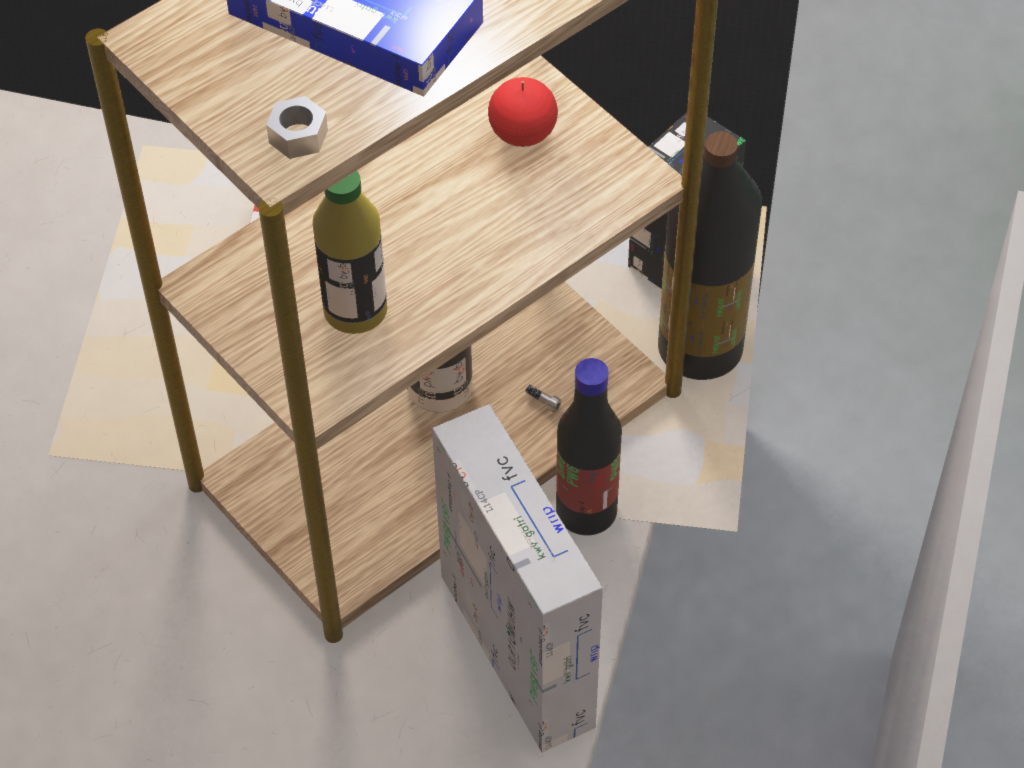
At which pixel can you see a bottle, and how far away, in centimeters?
(588,454), 206.7 centimeters

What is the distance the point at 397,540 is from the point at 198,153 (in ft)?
1.84

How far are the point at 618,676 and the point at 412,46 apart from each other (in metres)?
1.52

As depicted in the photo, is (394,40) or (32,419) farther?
(32,419)

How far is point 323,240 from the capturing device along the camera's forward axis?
6.003 feet

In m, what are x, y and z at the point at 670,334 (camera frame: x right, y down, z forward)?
(0.155, -0.048, 2.194)

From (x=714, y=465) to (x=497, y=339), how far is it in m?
0.26

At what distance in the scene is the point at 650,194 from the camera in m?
2.01

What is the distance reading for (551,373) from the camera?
7.453 ft

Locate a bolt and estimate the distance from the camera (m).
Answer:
[544,398], 2.239 m

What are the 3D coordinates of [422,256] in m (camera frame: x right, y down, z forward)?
(-0.078, -0.112, 1.971)

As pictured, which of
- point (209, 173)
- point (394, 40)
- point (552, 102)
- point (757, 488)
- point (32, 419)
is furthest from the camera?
point (757, 488)

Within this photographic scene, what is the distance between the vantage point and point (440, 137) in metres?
2.05

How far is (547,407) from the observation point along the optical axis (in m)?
2.24

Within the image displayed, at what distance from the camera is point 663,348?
2287 mm

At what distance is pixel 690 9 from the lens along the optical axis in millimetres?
2577

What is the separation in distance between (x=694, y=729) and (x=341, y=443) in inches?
36.75

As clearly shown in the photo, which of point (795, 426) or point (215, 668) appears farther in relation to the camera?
point (795, 426)

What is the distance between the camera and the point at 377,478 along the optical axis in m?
2.20
